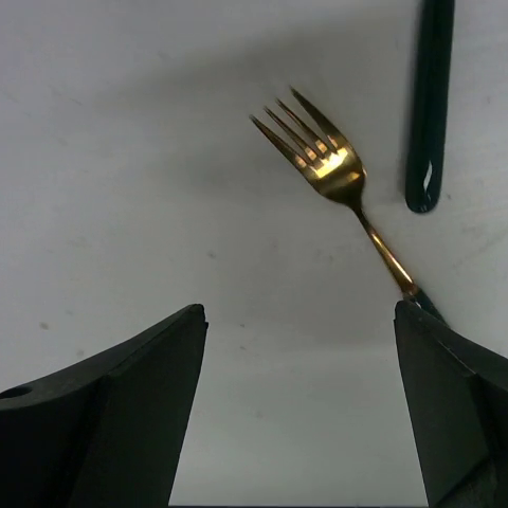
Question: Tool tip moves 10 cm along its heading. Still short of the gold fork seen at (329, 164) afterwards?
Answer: No.

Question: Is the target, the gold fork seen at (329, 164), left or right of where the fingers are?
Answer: Right.

